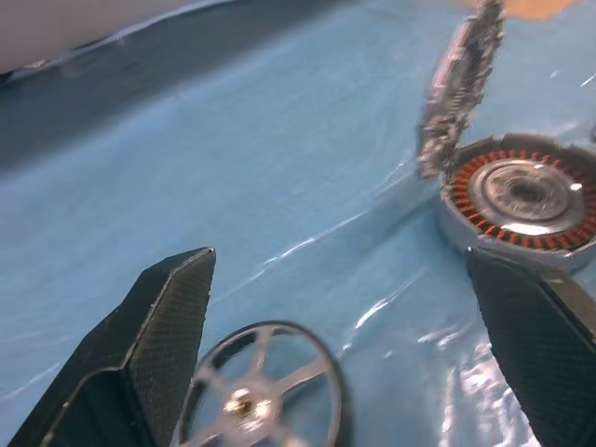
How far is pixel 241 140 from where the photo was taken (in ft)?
1.002

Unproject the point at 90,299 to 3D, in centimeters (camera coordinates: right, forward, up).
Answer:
(-12.9, 22.3, -4.4)

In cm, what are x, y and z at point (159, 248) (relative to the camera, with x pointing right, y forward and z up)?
(-9.3, 24.1, -1.3)

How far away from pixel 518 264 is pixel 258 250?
16.9 centimetres

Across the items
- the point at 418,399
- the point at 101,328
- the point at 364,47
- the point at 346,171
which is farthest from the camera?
the point at 364,47

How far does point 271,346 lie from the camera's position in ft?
0.608

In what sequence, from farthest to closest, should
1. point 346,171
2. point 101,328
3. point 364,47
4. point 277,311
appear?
point 364,47 → point 346,171 → point 277,311 → point 101,328

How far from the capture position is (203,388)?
0.176m

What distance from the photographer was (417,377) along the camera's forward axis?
0.557 ft

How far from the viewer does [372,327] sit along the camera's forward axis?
19.0 cm

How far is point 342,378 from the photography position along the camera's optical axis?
17.5cm

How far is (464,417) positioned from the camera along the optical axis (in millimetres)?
159

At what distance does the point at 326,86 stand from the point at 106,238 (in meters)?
0.231

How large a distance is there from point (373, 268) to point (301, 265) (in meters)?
0.043

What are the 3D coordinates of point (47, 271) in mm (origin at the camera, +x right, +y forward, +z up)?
(-170, 241, -29)

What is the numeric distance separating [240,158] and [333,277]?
133 millimetres

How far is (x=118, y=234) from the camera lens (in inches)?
10.03

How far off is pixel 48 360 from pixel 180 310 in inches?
6.94

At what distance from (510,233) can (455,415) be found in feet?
0.317

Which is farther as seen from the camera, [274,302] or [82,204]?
[82,204]

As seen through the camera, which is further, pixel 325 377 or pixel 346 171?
pixel 346 171

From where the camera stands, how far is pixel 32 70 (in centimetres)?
45.7
